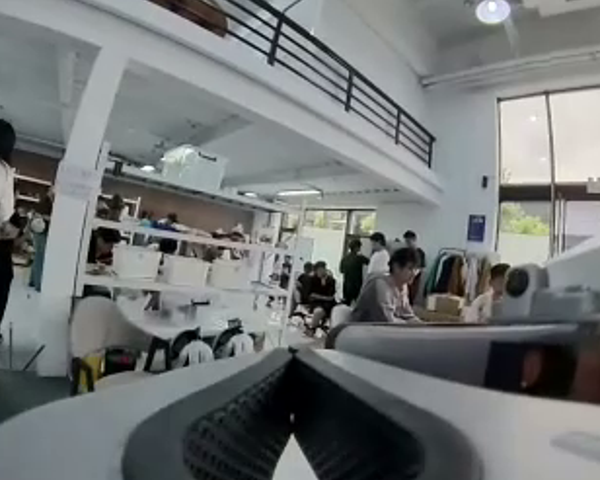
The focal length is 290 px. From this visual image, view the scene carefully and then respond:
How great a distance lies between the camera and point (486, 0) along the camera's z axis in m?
2.945

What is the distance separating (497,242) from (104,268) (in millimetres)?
5570

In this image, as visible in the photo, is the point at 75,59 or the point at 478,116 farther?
the point at 478,116

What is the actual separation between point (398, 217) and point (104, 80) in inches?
208.73

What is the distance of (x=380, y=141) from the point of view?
369.1 centimetres

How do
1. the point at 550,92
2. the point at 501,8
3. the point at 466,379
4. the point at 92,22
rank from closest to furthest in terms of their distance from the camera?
1. the point at 466,379
2. the point at 92,22
3. the point at 501,8
4. the point at 550,92

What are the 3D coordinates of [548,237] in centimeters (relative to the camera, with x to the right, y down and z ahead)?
(404.6, 4.0, 398.7)

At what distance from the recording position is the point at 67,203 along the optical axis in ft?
5.297

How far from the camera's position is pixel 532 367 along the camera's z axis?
0.103m

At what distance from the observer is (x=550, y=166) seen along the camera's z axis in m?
4.010

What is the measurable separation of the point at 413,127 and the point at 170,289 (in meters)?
4.844

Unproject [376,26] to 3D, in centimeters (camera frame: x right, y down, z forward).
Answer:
(127.3, -344.9, 397.6)

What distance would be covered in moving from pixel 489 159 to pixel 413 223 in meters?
1.854

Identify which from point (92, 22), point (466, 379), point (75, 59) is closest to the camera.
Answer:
point (466, 379)

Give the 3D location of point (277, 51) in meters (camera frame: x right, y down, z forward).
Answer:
(-0.254, -2.129, 2.929)

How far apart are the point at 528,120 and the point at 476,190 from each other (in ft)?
5.498

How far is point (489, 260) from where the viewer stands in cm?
420.7

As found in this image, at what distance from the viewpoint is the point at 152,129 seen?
3671 mm

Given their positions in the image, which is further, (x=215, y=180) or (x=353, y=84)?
(x=353, y=84)

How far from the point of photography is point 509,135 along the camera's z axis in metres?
4.526

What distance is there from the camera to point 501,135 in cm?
462.2

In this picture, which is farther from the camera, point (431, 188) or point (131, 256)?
point (431, 188)

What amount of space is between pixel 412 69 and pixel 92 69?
549.0cm
